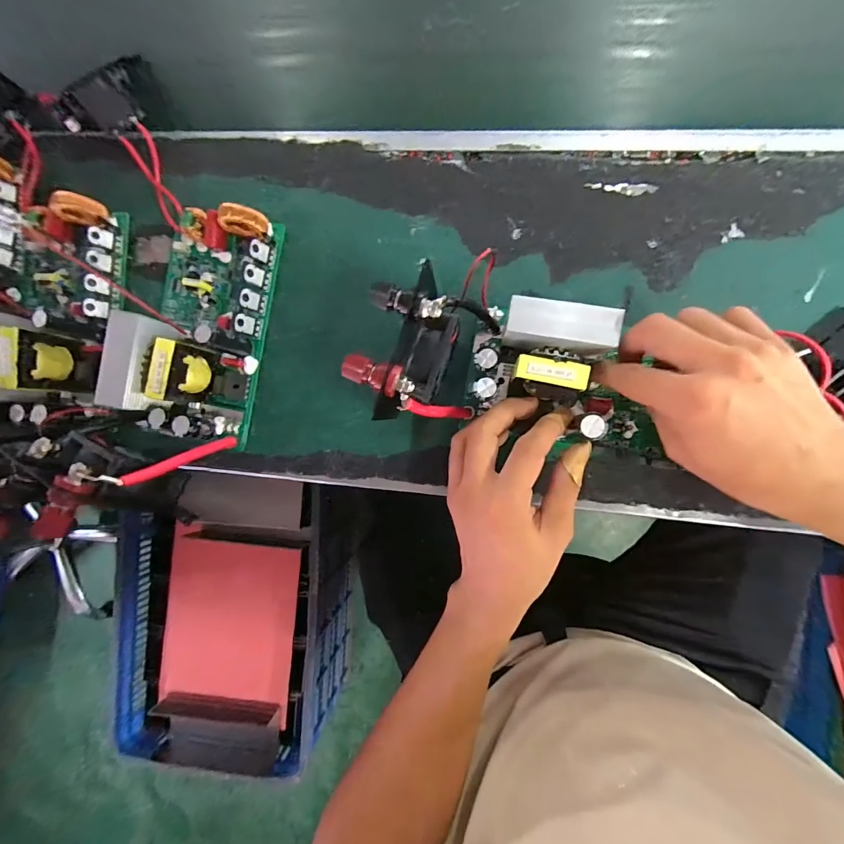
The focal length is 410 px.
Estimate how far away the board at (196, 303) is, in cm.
31.2
